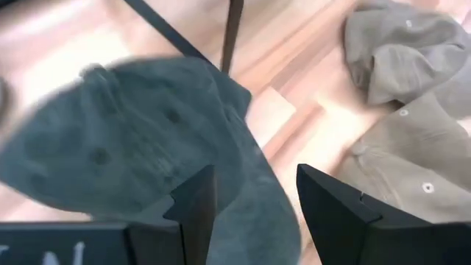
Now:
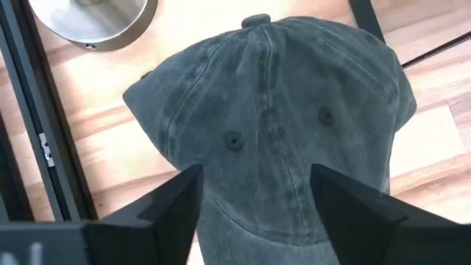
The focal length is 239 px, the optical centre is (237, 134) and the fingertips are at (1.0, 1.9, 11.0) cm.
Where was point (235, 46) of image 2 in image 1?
[73, 88]
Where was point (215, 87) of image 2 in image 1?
[68, 120]
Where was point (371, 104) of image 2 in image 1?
[196, 90]
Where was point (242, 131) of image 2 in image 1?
[105, 146]
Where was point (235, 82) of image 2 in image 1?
[84, 113]
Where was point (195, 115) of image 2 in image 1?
[57, 148]
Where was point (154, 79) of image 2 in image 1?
[15, 138]
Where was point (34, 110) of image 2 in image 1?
out of view
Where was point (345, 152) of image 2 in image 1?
[198, 132]
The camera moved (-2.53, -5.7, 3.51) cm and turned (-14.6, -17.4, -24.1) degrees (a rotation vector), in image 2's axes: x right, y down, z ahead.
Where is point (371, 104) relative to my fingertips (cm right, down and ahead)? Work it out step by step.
Match in image 1: (196, 90)
Lens distortion: small
Without the rotation = (196, 90) rotated by (14.6, 17.4, 24.1) degrees = (304, 25)
Shift in y = 25 - 104 = -79 px
Pixels from centre = 25 - 134 = -109 px
Depth = (focal length * move down - pixels from centre * move ahead) / shift = (239 * (-5.7) - (-109) * 3.51) / (-79) = (-1362.3 - (-382.59)) / (-79) = -979.71 / (-79) = 12.4 cm
Right of the camera = (x - centre x) * depth / focal length = (371 - 237) * 12.4 / 239 = 7.0 cm
Down from the camera = (y - centre y) * depth / focal length = (104 - 134) * 12.4 / 239 = -1.6 cm
Offset = (right, down, depth) - fingertips = (7.0, -1.6, 12.4) - (1.0, 1.9, 11.0) = (6.0, -3.5, 1.4) cm
Would the fingertips close on that exact spot? no
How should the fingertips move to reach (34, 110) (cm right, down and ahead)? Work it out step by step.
Match in image 1: out of view, so can't triangulate
Depth ≈ 18.7 cm
Right of the camera ≈ -16.1 cm
Down from the camera ≈ -2.0 cm
Offset = (right, down, depth) - fingertips = (-16.1, -2.0, 18.7) - (1.0, 1.9, 11.0) = (-17.1, -3.9, 7.7) cm
Would the fingertips close on that exact spot? no
